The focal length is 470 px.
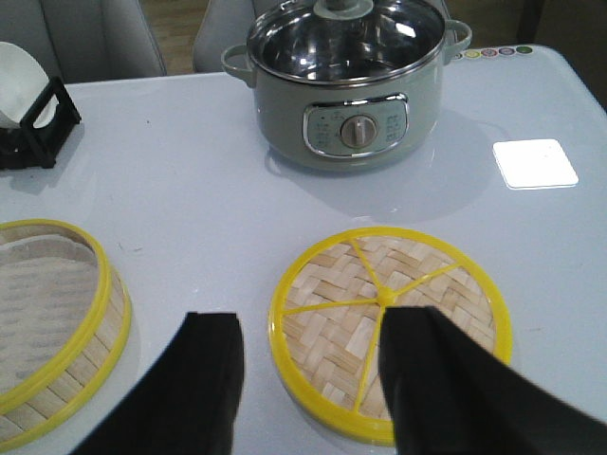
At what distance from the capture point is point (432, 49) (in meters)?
0.52

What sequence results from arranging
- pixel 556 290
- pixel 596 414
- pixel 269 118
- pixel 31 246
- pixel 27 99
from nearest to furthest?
pixel 596 414 < pixel 556 290 < pixel 31 246 < pixel 269 118 < pixel 27 99

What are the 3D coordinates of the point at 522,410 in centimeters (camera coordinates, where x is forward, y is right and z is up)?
(7.2, 3.4, -3.0)

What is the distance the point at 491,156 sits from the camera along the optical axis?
0.61 metres

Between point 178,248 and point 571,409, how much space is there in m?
0.51

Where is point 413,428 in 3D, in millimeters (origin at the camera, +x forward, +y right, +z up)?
(82, 20, -37)

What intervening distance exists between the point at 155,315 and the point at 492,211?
1.286 ft

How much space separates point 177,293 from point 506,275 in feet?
1.13

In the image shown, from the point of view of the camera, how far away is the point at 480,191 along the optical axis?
1.858 ft

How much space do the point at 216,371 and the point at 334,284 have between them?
369 millimetres

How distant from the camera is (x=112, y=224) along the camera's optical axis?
58.1cm

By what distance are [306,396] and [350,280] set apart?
0.12 meters

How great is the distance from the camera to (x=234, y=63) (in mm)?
622

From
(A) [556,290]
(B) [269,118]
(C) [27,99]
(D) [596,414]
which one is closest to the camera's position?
(D) [596,414]

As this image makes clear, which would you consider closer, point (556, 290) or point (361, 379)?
point (361, 379)

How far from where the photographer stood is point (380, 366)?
0.11 metres

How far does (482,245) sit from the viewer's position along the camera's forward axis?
1.676 feet

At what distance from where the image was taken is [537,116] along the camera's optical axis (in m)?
0.66

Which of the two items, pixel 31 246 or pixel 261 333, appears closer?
pixel 261 333

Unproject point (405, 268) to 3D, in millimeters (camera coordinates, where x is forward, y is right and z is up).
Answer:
(457, 103, -51)

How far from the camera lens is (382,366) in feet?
0.36

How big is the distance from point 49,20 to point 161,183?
21.32 inches

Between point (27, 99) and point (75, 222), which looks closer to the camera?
point (75, 222)
